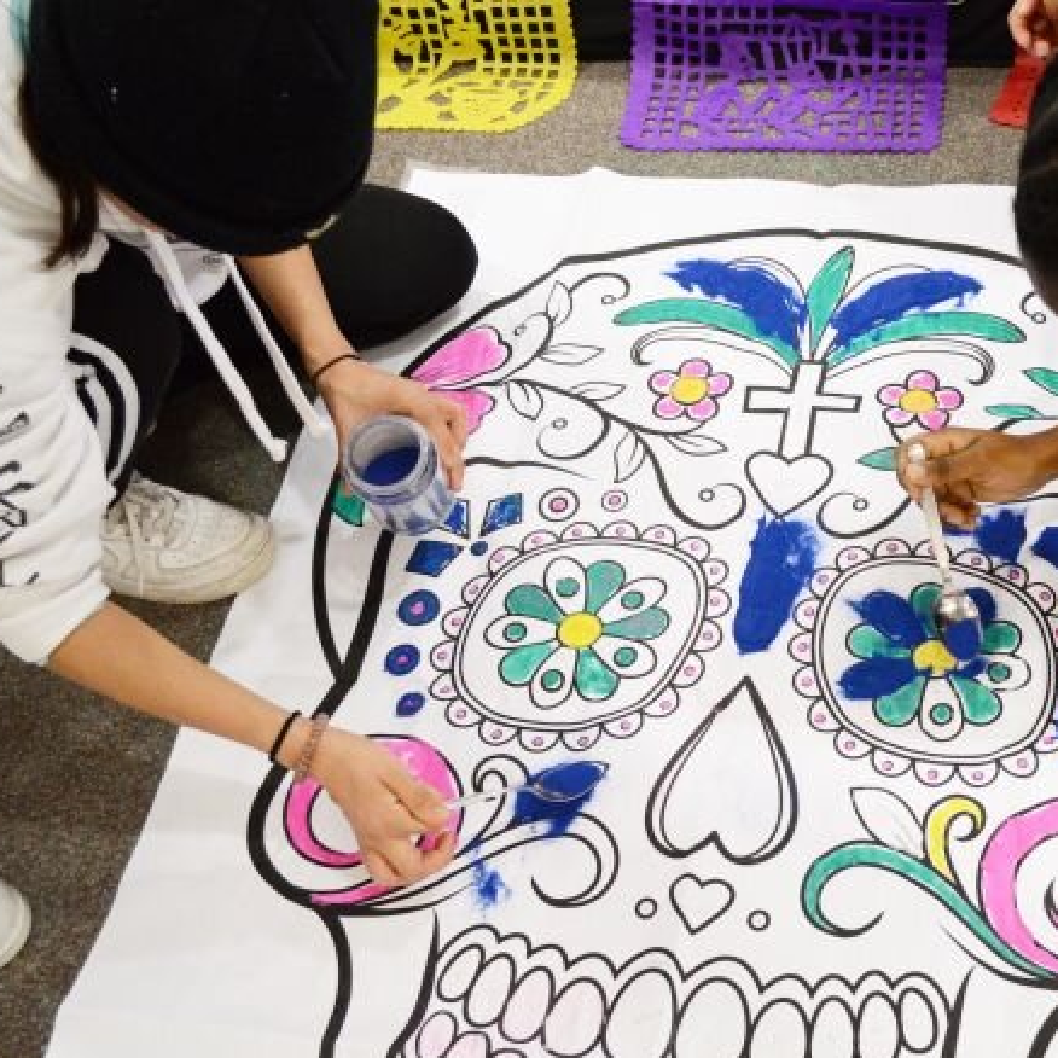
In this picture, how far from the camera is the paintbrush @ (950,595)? 1486 millimetres
